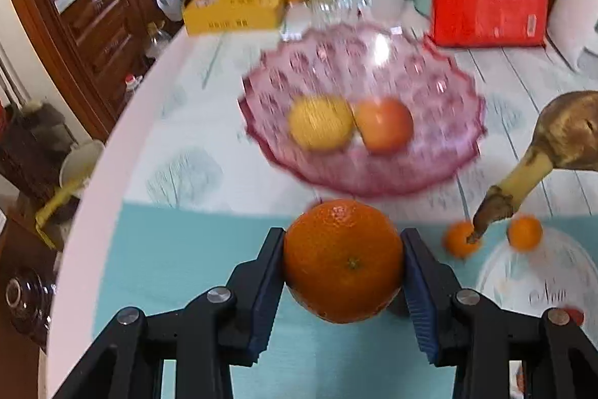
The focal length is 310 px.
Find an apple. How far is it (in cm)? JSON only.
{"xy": [384, 125], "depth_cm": 32.1}
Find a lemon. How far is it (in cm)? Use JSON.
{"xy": [321, 122], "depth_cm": 31.4}
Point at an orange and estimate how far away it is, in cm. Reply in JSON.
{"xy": [343, 261], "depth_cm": 9.6}
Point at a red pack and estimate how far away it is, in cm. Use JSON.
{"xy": [488, 4], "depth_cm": 45.0}
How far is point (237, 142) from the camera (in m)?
0.373
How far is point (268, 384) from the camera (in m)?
0.221
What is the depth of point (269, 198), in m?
0.332
